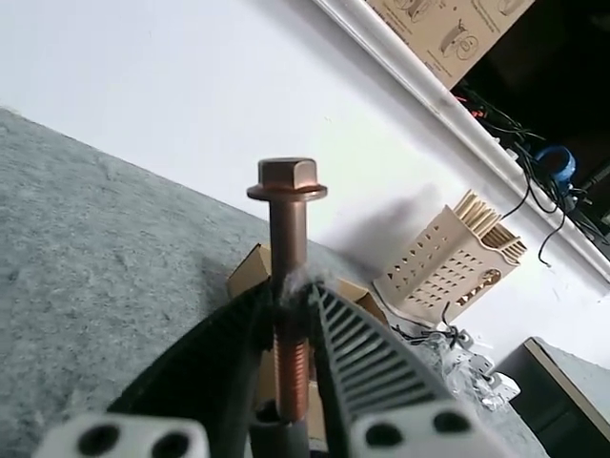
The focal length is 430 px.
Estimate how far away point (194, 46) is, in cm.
39.9
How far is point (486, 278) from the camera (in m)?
0.62
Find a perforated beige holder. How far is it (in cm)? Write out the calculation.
Pixel: (457, 259)
Opposite edges: (400, 314), (496, 222)
Span in pixels = sqrt((496 - 400)^2 + (314 - 222)^2) = 133 px
Real span ≈ 19.6 cm
Depth = focal length * real span / span in pixels = 430 * 19.6 / 133 = 63.4 cm
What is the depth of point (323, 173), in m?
0.55
